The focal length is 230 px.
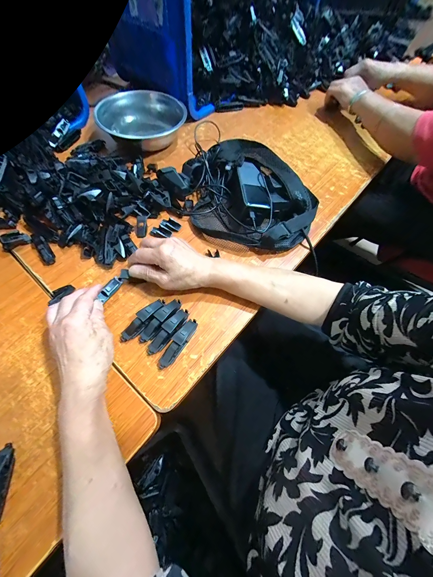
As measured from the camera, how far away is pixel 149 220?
0.447 metres

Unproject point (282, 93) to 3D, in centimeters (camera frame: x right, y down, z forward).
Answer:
(19.2, -56.3, 66.3)

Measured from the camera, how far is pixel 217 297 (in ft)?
1.244

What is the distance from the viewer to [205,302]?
1.221ft

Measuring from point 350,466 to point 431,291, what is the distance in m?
0.864

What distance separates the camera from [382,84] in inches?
29.46

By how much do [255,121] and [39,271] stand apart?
2.106 ft

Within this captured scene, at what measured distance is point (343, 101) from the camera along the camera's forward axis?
615mm

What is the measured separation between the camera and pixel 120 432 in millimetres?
287

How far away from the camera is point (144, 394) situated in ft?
1.003

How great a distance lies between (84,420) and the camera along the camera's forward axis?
247 millimetres

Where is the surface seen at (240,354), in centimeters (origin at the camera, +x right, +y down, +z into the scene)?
(4.6, 12.8, 44.3)

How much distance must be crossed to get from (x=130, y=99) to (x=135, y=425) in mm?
681

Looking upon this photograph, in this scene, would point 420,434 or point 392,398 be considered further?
point 392,398

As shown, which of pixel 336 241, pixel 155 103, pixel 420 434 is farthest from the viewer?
pixel 336 241

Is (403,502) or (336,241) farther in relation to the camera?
(336,241)

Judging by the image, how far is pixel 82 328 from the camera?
0.280 m

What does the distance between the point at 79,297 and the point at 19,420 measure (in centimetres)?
16.8

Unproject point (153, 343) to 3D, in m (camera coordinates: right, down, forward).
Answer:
(-0.090, 0.078, 0.329)

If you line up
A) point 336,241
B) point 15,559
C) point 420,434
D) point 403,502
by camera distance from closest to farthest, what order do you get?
1. point 403,502
2. point 420,434
3. point 15,559
4. point 336,241

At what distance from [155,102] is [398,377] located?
0.724 m

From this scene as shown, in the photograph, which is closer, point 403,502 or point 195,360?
point 403,502

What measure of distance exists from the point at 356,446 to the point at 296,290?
19.7 centimetres
